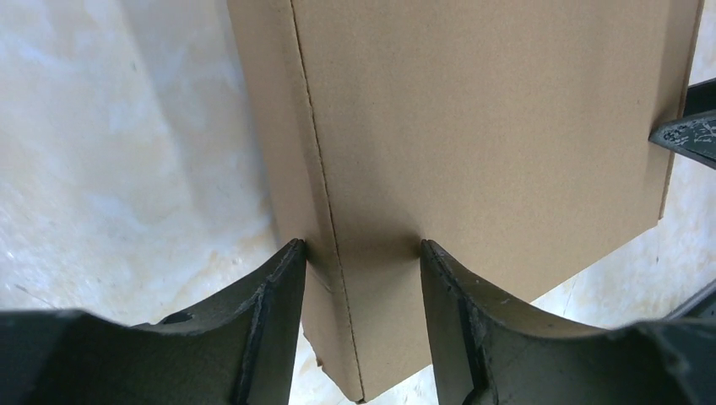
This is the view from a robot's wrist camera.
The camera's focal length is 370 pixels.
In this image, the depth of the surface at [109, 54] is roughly 16.0 centimetres.
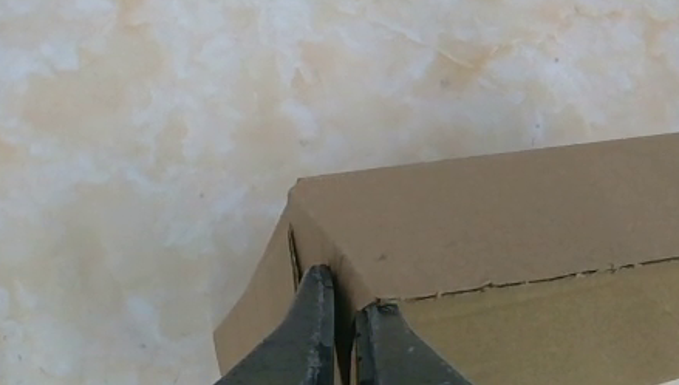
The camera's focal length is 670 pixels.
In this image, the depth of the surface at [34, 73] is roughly 34.4 centimetres.
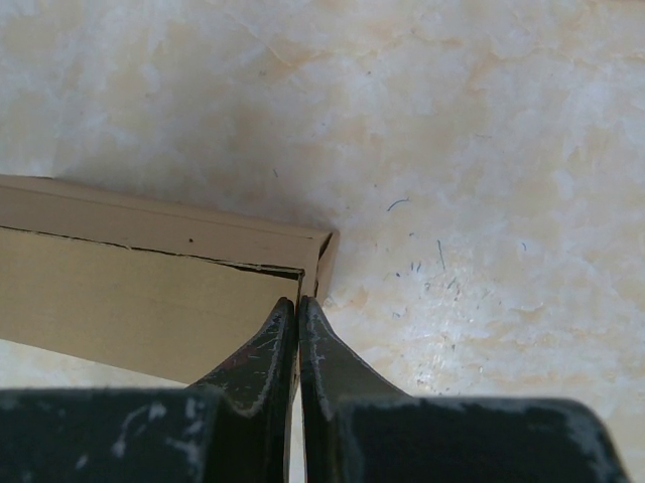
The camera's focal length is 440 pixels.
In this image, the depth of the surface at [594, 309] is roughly 35.7 centimetres.
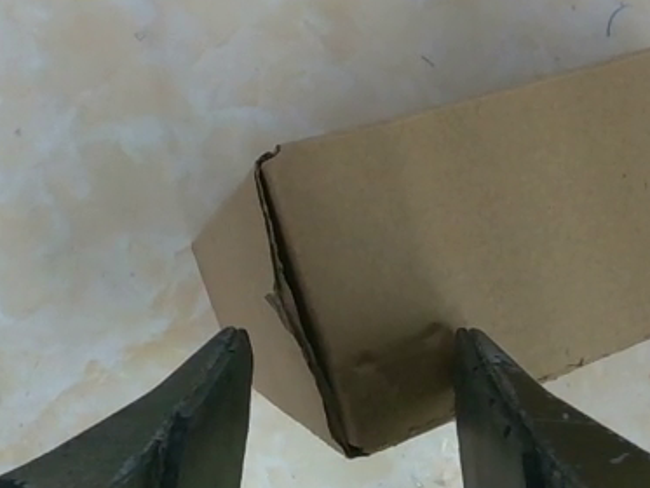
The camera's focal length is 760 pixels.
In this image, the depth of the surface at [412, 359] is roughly 14.9 centimetres.
